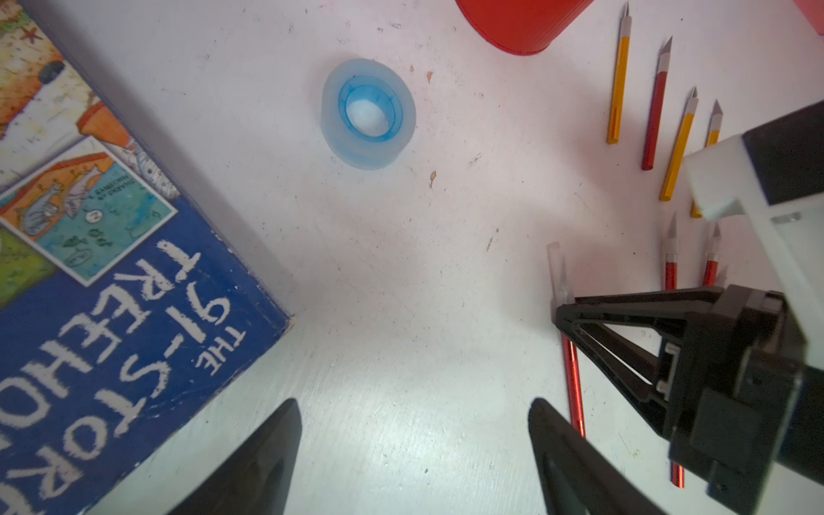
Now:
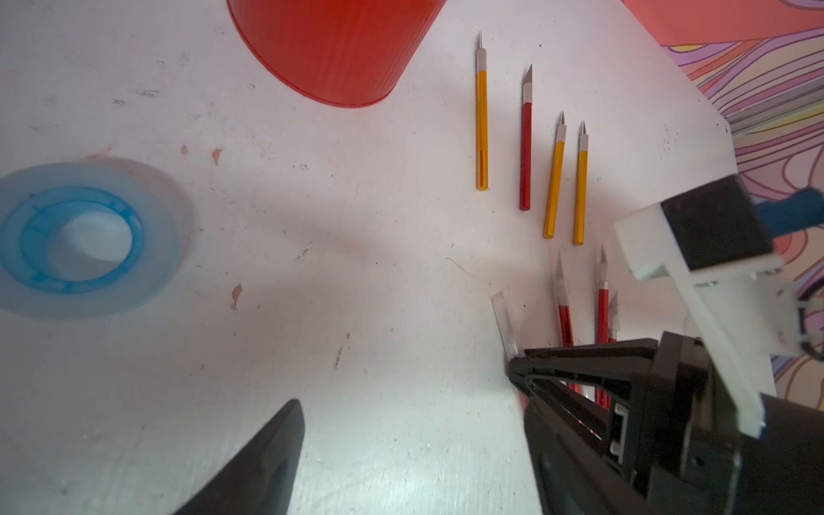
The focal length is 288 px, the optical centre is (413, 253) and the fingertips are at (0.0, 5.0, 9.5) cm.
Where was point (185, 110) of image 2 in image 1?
[414, 40]
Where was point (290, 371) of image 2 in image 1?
[458, 241]
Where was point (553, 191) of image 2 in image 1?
[675, 159]
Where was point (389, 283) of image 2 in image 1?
[529, 200]
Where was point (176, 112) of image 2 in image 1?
[409, 41]
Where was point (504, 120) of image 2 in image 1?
[639, 86]
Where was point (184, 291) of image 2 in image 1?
[404, 166]
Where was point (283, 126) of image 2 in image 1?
[470, 62]
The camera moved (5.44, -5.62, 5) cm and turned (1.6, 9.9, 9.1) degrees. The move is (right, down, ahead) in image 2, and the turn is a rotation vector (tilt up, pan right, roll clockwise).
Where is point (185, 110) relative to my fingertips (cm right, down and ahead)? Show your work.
Match in image 1: (414, 40)
Lens distortion: small
Without the rotation = (414, 40) rotated by (-1.6, -9.9, -9.1) degrees = (331, 54)
Disparity in x = 331 - 185 = 146 px
Pixels from centre = 331 - 413 = -82 px
Depth = (focal length * move right - pixels from centre * move ahead) / disparity = (288 * 5.44 - (-82) * 5) / 146 = (1566.72 - (-410)) / 146 = 1976.72 / 146 = 13.5 cm
Right of the camera ~ -10.7 cm
Down from the camera ~ -6.3 cm
Offset = (right, down, depth) - fingertips = (-10.7, -6.3, 13.5) - (0.0, 5.0, 9.5) = (-10.7, -11.3, 4.0) cm
Would closing now pinch that exact spot? no
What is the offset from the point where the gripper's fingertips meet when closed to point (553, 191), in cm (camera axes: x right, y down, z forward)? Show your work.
Match in image 1: (675, 159)
Lens distortion: small
Without the rotation = (675, 159) rotated by (-1.6, -9.9, -9.1) degrees = (580, 147)
Disparity in y = 147 - 191 = -44 px
Pixels from centre = 147 - 253 = -106 px
Depth = (focal length * move down - pixels from centre * move ahead) / disparity = (288 * (-5.62) - (-106) * 5) / (-44) = (-1618.56 - (-530)) / (-44) = -1088.56 / (-44) = 24.7 cm
Right of the camera ~ 12.1 cm
Down from the camera ~ -5.0 cm
Offset = (right, down, depth) - fingertips = (12.1, -5.0, 24.7) - (0.0, 5.0, 9.5) = (12.1, -10.0, 15.2) cm
Would closing now pinch that exact spot? no
